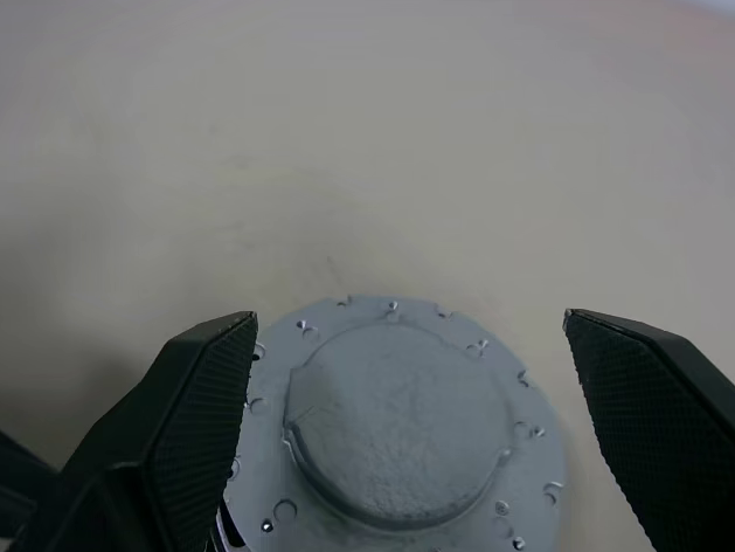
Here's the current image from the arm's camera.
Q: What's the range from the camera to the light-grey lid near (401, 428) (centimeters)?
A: 11.7 centimeters
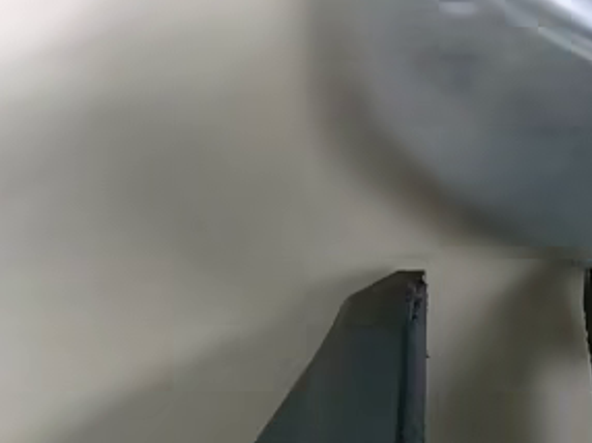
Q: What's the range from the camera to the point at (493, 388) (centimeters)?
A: 9.7 centimeters
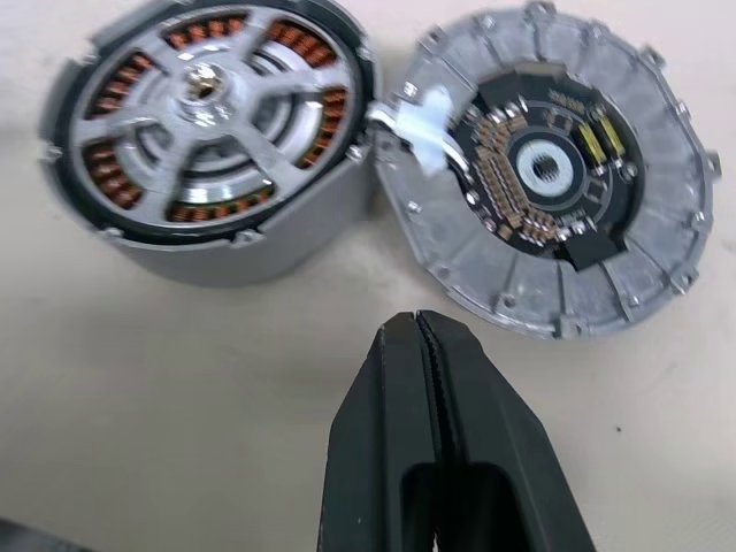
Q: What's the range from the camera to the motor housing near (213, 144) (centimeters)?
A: 12.5 centimeters
